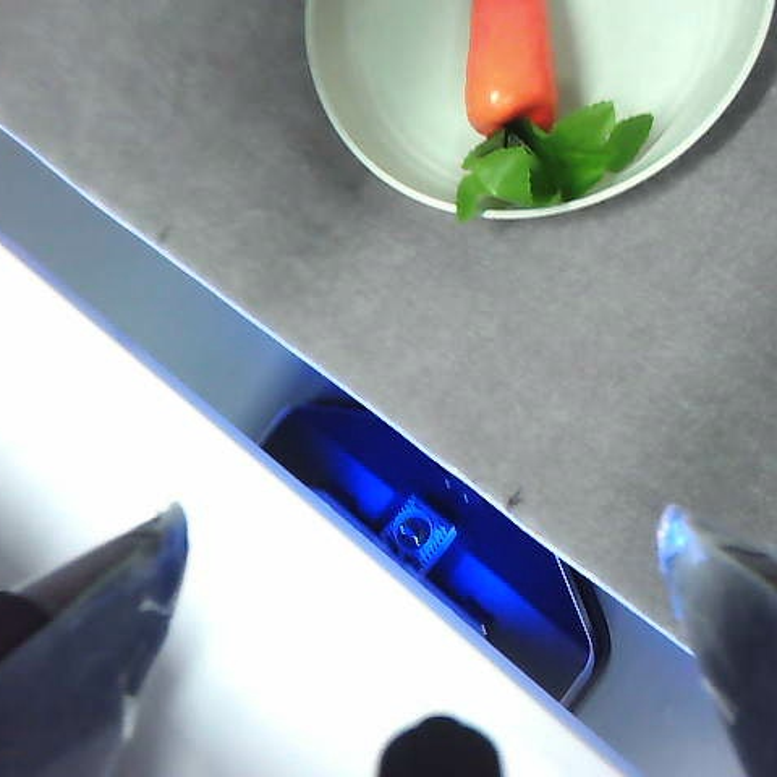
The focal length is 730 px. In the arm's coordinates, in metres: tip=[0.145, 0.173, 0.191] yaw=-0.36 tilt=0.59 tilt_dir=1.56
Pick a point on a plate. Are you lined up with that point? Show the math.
Plate: at (369, 83)
Where the gripper would land: (518, 522)
Error right in the image ~ -0.070 m
Error up in the image ~ 0.209 m
Image right, in the arm's axes = (cos(yaw), sin(yaw)) = (cos(-0.36), sin(-0.36)) = (0.936, -0.352)
Image up, in the arm's axes = (-sin(yaw), cos(yaw)) = (0.352, 0.936)
Move = error right * image right + error up * image up = -0.070 * (0.936, -0.352) + 0.209 * (0.352, 0.936) = (0.008, 0.220) m
Goal = tip + move = (0.145, 0.173) + (0.008, 0.220) = (0.153, 0.393) m
Length of the move = sqrt(0.008**2 + 0.220**2) = 0.220 m
Lined up (within 0.02 m)? 0.220 >= 0.02, so no
